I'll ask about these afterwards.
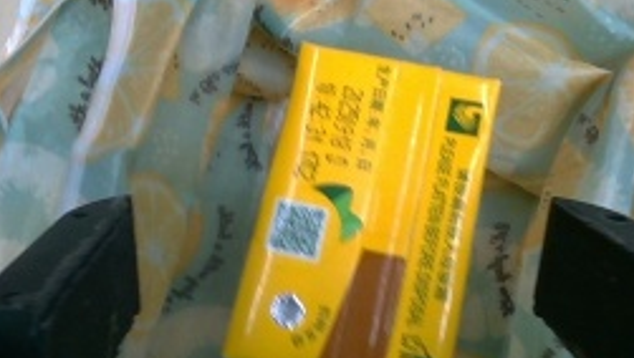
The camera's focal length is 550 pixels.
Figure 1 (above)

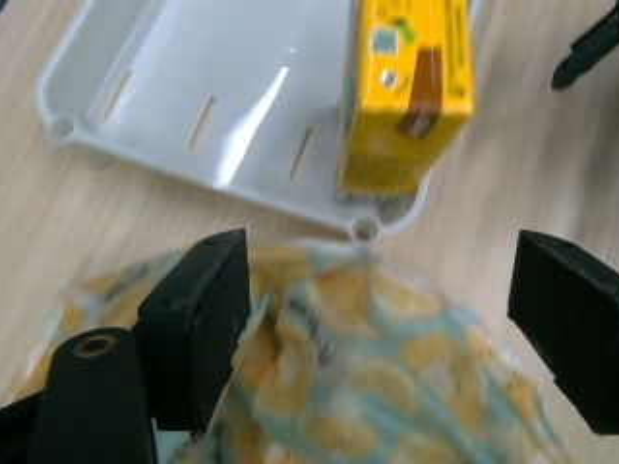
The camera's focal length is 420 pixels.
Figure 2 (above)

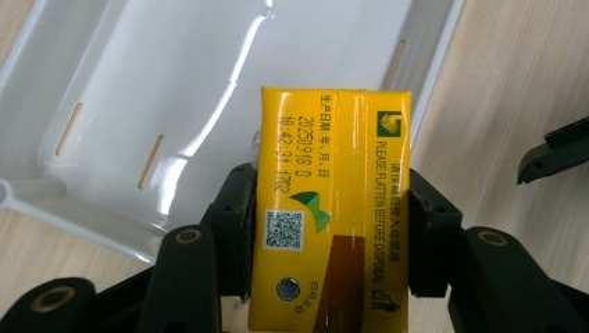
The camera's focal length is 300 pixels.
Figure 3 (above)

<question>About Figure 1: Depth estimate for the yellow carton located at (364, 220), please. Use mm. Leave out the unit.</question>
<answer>101</answer>
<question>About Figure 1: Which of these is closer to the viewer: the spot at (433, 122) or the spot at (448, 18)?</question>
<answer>spot at (433, 122)</answer>
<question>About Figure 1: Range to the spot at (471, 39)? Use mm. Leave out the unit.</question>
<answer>171</answer>
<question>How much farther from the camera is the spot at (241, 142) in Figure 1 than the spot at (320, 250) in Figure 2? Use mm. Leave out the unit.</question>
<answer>41</answer>
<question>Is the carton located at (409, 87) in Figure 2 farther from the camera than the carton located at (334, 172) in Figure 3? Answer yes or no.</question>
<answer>Yes.</answer>
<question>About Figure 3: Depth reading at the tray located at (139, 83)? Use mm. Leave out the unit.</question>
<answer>189</answer>
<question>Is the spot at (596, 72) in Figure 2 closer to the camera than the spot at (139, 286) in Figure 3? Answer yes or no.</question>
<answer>No.</answer>
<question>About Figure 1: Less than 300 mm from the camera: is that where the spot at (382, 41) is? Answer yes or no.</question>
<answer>Yes.</answer>
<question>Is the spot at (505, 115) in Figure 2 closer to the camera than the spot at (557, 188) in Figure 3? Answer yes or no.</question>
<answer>No.</answer>
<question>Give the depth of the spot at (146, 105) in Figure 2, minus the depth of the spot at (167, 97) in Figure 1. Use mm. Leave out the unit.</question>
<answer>93</answer>
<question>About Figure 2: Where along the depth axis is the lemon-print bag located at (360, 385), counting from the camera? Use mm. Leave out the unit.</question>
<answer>170</answer>
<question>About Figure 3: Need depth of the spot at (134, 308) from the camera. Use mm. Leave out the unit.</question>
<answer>64</answer>
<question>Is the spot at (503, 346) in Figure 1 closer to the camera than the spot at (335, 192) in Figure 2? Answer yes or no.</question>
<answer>Yes.</answer>
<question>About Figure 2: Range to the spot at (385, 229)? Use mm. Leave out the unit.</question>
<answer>222</answer>
